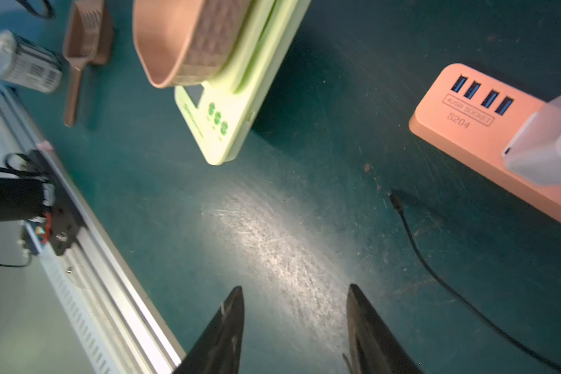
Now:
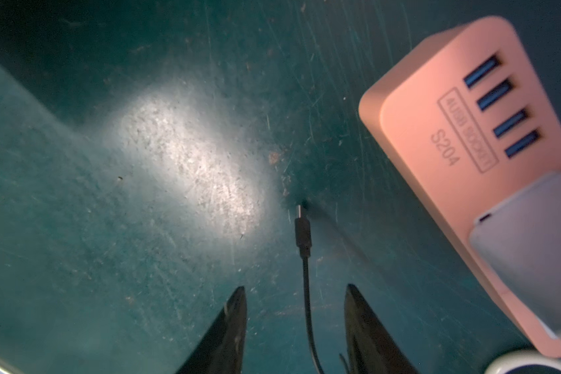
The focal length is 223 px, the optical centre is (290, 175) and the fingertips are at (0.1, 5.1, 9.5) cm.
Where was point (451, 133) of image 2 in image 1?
[458, 113]
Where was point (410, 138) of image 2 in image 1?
[436, 122]
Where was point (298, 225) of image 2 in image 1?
[391, 202]
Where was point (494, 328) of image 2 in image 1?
out of view
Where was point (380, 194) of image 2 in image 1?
[444, 174]
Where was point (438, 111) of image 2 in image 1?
[445, 105]
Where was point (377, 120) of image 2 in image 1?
[415, 120]
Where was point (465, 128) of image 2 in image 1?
[464, 108]
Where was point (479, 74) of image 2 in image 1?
[460, 84]
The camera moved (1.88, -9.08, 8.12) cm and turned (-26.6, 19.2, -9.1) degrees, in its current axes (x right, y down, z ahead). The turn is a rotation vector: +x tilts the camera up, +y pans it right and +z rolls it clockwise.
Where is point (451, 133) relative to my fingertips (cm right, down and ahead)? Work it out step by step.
Match in image 1: (458, 113)
Lens distortion: small
Without the rotation = (458, 113) rotated by (26.6, -19.2, 9.1) degrees = (399, 28)
Shift in y = 28 - 133 = -105 px
Pixels from centre = 28 - 175 = -147 px
Depth = (focal length * move down - pixels from centre * move ahead) / shift = (223 * (-9.08) - (-147) * 8.12) / (-105) = (-2024.84 - (-1193.64)) / (-105) = -831.2 / (-105) = 7.9 cm
Right of the camera = (x - centre x) * depth / focal length = (451 - 290) * 7.9 / 223 = 5.7 cm
Down from the camera = (y - centre y) * depth / focal length = (133 - 175) * 7.9 / 223 = -1.5 cm
From the fingertips = (right, down, depth) - fingertips = (5.7, -1.5, 7.9) - (0.1, 5.1, 9.5) = (5.6, -6.6, -1.6) cm
If I closed now, would that point be between the fingertips? no
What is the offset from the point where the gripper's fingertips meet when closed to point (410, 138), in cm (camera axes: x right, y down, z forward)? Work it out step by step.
Match in image 1: (436, 122)
Lens distortion: small
Without the rotation = (436, 122) rotated by (26.6, -19.2, 9.1) degrees = (378, 32)
Shift in y = 32 - 138 = -106 px
Pixels from centre = 32 - 175 = -143 px
Depth = (focal length * move down - pixels from centre * move ahead) / shift = (223 * (-9.08) - (-143) * 8.12) / (-106) = (-2024.84 - (-1161.16)) / (-106) = -863.68 / (-106) = 8.1 cm
Right of the camera ≈ 4.3 cm
Down from the camera ≈ -1.2 cm
From the fingertips = (right, down, depth) - fingertips = (4.3, -1.2, 8.1) - (0.1, 5.1, 9.5) = (4.2, -6.3, -1.4) cm
If I closed now, would that point be between the fingertips? no
